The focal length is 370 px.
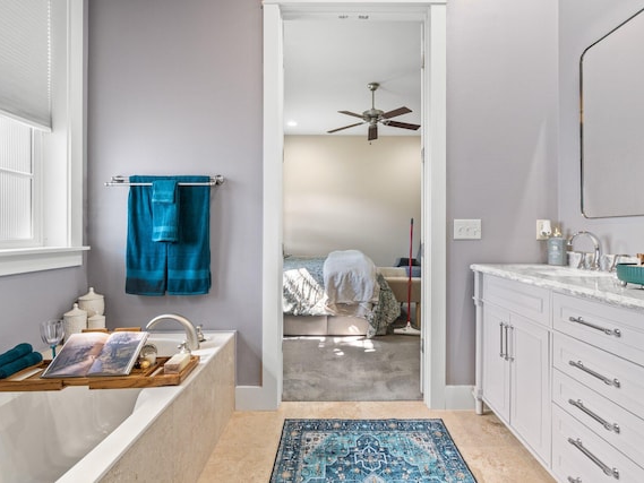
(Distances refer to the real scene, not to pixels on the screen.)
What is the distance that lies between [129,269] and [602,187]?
104 inches

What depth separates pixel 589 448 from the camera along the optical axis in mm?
1204

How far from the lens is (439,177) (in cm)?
216

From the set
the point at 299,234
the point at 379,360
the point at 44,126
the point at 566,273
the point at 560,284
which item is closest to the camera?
the point at 560,284

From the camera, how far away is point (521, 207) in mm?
2178

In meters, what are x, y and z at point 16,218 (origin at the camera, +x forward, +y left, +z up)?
(1.98, 1.57, 0.12)

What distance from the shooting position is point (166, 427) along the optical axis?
132 centimetres

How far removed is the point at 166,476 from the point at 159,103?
1.93 m

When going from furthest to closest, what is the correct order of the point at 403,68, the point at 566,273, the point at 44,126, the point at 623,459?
the point at 403,68 → the point at 44,126 → the point at 566,273 → the point at 623,459

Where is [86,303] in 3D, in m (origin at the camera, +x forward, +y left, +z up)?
(2.15, 1.32, -0.35)

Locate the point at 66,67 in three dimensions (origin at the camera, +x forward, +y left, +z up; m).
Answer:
(2.12, 1.42, 0.97)

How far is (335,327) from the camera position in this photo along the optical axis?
3.72 meters

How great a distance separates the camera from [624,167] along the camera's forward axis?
67.9 inches

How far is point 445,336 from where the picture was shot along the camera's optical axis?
2178 millimetres

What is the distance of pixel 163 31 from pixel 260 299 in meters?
1.68

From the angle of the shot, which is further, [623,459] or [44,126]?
[44,126]

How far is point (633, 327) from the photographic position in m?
1.03

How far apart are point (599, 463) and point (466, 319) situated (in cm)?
106

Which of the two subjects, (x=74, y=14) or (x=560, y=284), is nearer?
(x=560, y=284)

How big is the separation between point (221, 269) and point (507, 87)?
6.64 ft

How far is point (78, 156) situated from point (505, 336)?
2523mm

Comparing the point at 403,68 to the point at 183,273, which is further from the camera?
the point at 403,68

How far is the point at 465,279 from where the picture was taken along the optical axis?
2184 mm
